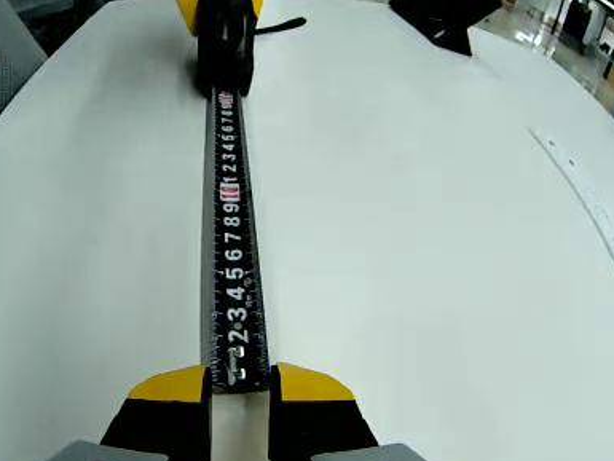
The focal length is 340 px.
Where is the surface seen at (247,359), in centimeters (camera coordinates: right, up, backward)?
(-2.1, -5.1, -12.5)

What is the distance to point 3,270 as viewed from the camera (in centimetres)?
13.0

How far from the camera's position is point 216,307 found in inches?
5.37

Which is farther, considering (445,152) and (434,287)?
(445,152)

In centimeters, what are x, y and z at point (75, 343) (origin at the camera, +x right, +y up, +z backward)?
(-10.3, -5.6, -12.2)

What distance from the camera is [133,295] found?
0.144 m

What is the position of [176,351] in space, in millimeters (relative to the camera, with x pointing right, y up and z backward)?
(-55, -55, -134)

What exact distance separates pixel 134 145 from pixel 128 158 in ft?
0.045

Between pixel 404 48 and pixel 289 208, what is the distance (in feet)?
1.123

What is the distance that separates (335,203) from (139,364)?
5.50 inches

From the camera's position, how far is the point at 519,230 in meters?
0.224

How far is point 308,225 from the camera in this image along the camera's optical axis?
0.622 feet

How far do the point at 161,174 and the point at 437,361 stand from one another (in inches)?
7.53

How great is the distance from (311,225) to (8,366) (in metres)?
0.178

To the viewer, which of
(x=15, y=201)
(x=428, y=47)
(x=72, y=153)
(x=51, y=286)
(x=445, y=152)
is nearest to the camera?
(x=51, y=286)

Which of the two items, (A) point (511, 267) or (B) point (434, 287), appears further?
(A) point (511, 267)

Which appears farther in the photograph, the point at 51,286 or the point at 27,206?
the point at 27,206

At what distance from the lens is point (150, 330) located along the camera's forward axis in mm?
137

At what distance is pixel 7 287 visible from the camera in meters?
0.125

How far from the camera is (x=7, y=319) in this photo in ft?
0.379

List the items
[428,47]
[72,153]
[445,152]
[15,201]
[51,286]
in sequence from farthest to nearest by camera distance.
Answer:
[428,47] > [445,152] > [72,153] > [15,201] > [51,286]

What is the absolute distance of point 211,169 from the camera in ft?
0.627

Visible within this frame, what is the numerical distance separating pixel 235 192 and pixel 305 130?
9.2 centimetres
